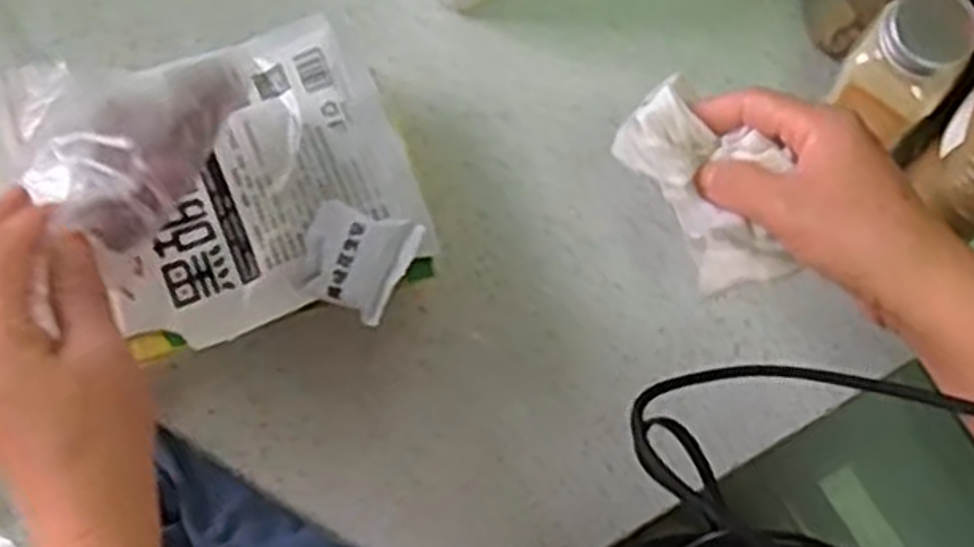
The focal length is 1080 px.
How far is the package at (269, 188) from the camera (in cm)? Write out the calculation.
Endpoints: (104, 271), (408, 160)
Physical size ≈ 16.3 cm
Size in pixels = √((408 − 104)² + (271 − 160)²) = 324 px
Depth = focal length × physical size / size in pixels = 1080 × 16.3 / 324 = 54.3 cm
